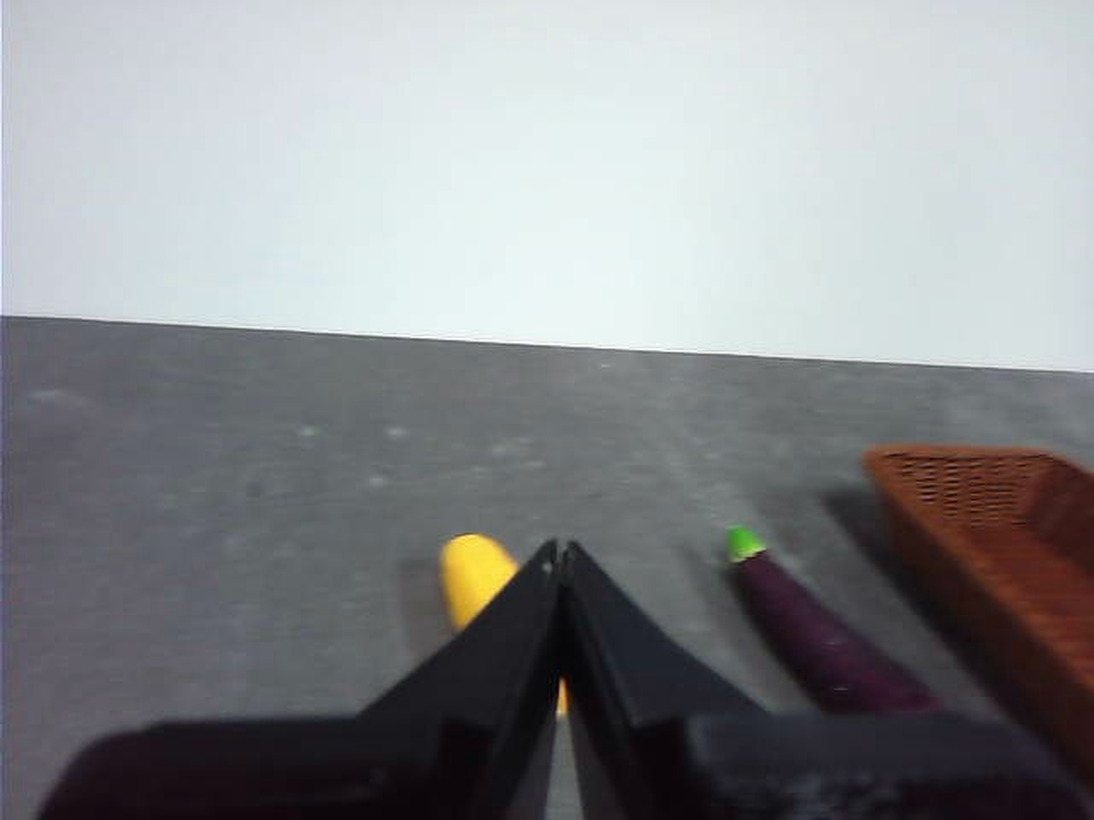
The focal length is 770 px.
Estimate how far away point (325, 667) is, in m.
0.38
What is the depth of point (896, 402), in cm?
81.6
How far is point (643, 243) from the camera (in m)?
0.77
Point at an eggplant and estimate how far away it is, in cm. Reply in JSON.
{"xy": [819, 631], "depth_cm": 42.1}
